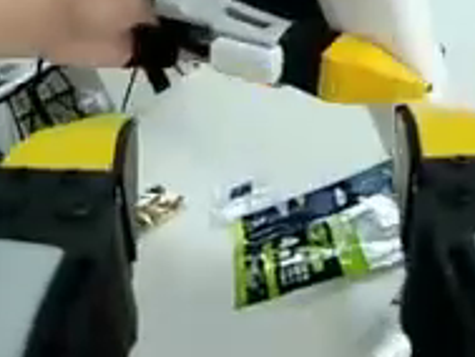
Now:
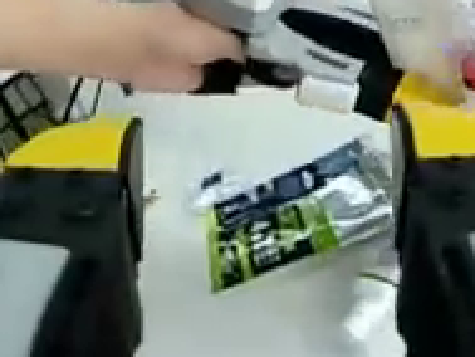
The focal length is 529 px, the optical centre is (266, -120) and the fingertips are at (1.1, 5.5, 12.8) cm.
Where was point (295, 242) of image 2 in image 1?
[324, 261]
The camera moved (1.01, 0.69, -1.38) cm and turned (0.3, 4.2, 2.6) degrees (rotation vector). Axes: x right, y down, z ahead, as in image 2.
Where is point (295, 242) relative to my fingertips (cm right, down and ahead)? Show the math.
In image 1: (324, 261)
Lens distortion: too large to triangulate
Depth ≈ 30.8 cm
Right of the camera ≈ 2.0 cm
Down from the camera ≈ 25.5 cm
Offset = (right, down, depth) − fingertips = (2.0, 25.5, 30.8) − (1.1, 5.5, 12.8) = (0.9, 20.0, 18.0) cm
Would closing now pinch that exact spot? no
